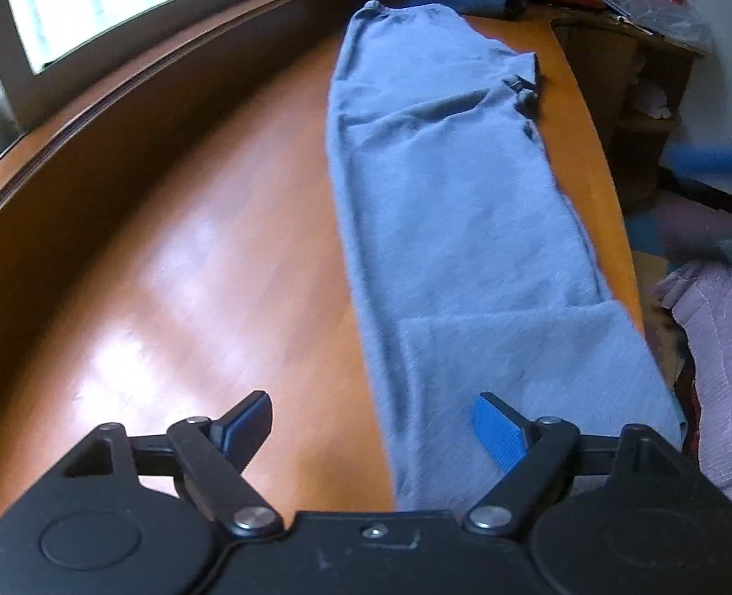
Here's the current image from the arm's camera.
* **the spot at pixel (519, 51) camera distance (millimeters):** 505
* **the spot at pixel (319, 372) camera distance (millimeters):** 200
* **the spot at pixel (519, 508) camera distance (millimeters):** 61
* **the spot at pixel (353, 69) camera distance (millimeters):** 419
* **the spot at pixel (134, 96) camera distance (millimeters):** 293
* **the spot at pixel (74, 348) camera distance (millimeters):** 216
